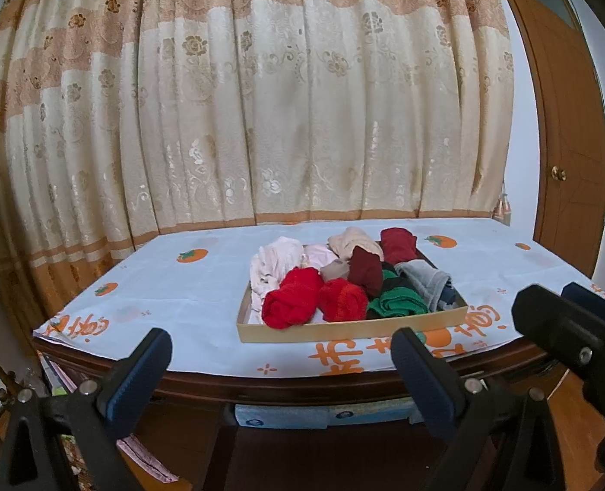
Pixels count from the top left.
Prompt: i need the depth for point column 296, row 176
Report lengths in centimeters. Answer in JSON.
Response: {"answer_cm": 74.2}

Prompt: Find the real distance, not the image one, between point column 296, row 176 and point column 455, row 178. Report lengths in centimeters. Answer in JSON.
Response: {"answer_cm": 50.0}

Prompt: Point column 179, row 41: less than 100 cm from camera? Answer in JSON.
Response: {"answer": true}

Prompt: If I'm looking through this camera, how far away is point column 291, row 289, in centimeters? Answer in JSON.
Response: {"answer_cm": 32.1}

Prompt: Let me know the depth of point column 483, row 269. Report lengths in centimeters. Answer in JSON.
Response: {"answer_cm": 43.9}

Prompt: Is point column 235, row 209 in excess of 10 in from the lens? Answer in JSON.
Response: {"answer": true}

